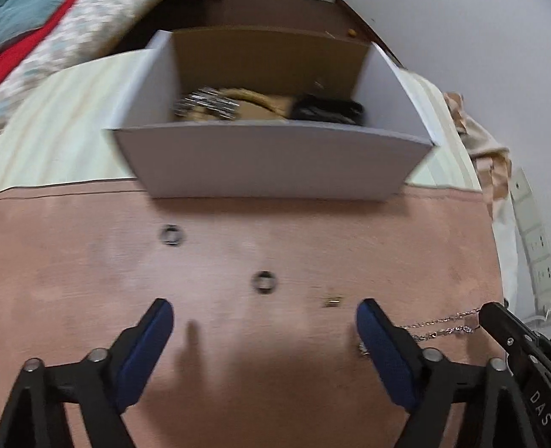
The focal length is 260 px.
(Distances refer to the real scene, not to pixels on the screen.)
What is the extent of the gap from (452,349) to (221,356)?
0.546ft

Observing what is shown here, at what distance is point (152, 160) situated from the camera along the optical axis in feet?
0.42

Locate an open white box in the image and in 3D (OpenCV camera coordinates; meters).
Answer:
(271, 162), at (-0.002, -0.034, 0.141)

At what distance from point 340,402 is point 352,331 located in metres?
0.05

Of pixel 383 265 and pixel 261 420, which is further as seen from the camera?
pixel 383 265

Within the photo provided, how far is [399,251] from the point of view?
6.80 inches

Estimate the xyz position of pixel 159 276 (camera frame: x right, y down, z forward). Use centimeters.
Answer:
(-7.1, 3.2, 14.7)

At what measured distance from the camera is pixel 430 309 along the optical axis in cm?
15.7

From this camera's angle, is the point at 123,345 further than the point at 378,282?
No

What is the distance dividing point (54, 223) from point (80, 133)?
0.10 m

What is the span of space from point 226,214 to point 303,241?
2.09 inches

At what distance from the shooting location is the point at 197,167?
13.9 cm

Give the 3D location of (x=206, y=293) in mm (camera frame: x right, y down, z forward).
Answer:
(-41, 41, 146)

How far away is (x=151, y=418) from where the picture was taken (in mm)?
109

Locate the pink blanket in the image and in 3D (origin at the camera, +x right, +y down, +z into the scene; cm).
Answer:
[93, 281], at (-12.0, 3.7, 13.8)

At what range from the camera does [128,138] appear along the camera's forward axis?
0.361 feet

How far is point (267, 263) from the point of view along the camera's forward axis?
158mm

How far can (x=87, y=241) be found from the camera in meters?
0.15

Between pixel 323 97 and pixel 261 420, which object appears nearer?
pixel 261 420
